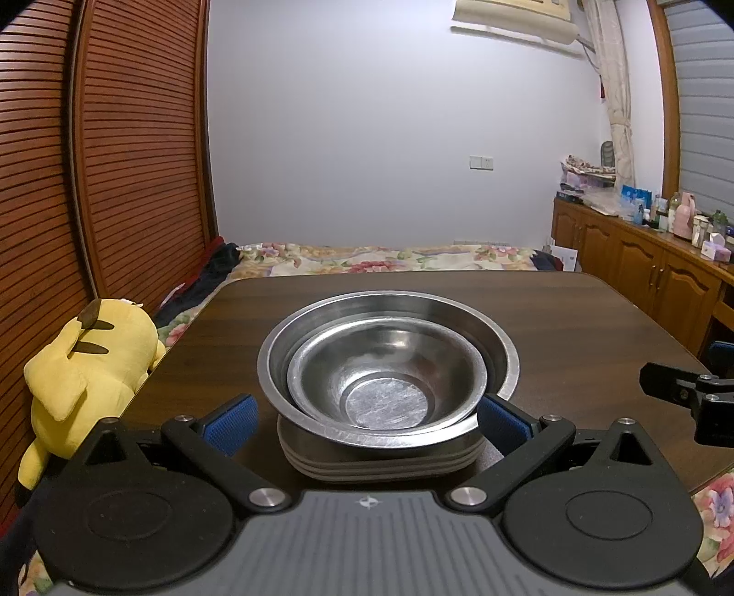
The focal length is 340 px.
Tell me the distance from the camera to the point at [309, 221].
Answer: Estimated at 225.6 centimeters.
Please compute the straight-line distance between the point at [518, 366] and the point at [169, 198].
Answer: The distance is about 121.0 centimeters.
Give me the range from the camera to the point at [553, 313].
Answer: I'd say 42.1 centimeters.
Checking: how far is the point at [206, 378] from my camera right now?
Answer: It's about 31.7 centimeters away.
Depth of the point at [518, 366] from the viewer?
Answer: The point at [518, 366] sits about 20.0 centimeters away.
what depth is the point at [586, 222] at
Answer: Somewhere near 174.4 centimeters.
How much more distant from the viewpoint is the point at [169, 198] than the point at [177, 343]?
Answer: I'd say 61.3 centimeters.
